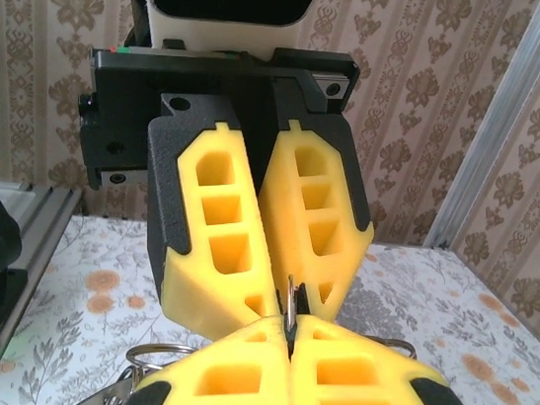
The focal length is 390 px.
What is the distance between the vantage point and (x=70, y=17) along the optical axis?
1.739ft

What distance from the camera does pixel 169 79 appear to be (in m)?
0.121

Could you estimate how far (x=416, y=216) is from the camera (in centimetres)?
82.5

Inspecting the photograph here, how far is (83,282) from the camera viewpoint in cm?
47.8

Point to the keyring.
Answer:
(288, 300)

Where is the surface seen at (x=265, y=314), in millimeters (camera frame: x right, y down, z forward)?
(-1, 28, 98)

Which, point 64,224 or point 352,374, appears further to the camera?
point 64,224

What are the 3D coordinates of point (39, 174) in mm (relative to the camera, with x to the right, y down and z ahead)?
(-372, -46, 632)

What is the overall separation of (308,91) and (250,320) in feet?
0.260

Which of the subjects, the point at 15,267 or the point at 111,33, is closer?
the point at 15,267

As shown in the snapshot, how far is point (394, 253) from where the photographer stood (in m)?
0.718

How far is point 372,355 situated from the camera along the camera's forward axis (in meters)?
0.071

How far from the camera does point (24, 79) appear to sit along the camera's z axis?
1.835ft

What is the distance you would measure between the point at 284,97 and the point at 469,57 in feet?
2.240

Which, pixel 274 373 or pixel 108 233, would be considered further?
pixel 108 233

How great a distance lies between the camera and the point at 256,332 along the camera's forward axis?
0.270 ft

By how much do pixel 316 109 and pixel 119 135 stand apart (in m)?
0.067

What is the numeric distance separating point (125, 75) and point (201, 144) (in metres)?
0.033
